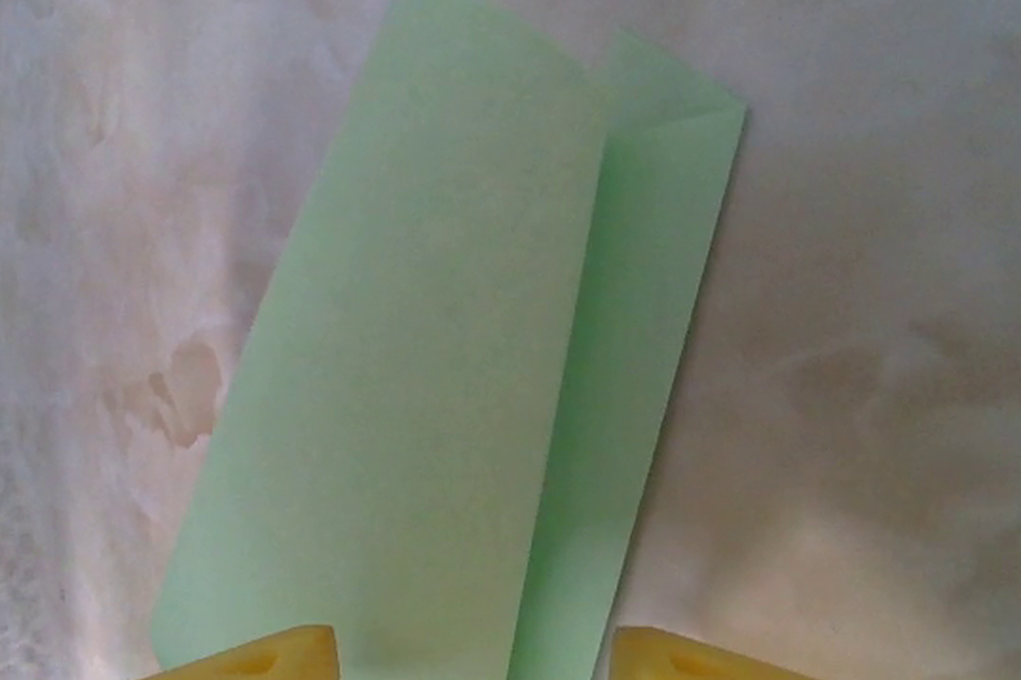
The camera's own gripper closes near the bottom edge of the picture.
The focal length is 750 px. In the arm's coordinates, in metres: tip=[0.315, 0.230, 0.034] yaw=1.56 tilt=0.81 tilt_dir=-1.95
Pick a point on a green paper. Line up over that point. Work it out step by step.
Green paper: pixel (674, 132)
Spot straight below the gripper: (585, 602)
Error right in the image ≈ 0.012 m
Error up in the image ≈ 0.065 m
Image right, in the arm's axes = (cos(yaw), sin(yaw)) = (cos(1.56), sin(1.56)) = (0.011, 1.000)
Image up, in the arm's axes = (-sin(yaw), cos(yaw)) = (-1.000, 0.011)
Move = error right × image right + error up × image up = 0.012 × (0.011, 1.000) + 0.065 × (-1.000, 0.011) = (-0.065, 0.013) m
New position = tip + move = (0.315, 0.230) + (-0.065, 0.013) = (0.250, 0.243) m
Distance to move = √((-0.065)² + 0.013²) = 0.066 m
Lined up before the move (within 0.02 m)? 0.066 ≥ 0.02, so no
